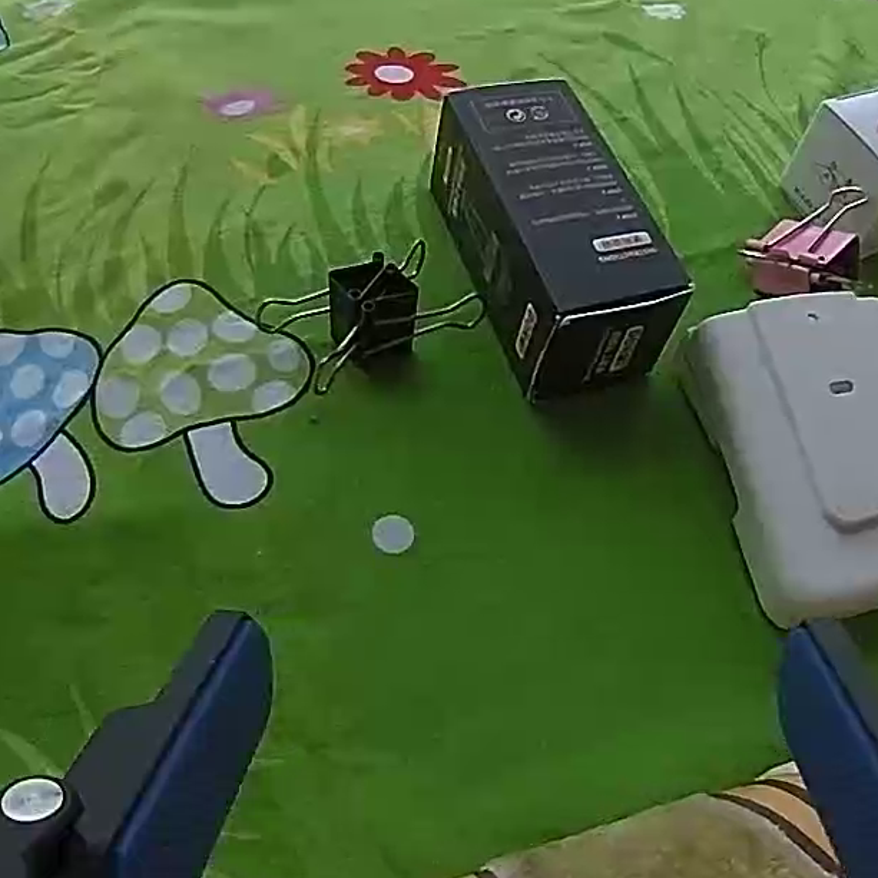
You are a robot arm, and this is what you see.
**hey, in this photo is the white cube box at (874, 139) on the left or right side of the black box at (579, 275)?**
right

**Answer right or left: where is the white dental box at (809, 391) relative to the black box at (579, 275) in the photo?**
right

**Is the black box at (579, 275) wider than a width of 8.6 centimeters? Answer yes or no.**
no

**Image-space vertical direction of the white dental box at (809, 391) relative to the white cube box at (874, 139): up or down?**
down

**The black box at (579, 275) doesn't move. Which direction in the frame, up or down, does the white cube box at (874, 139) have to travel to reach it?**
down

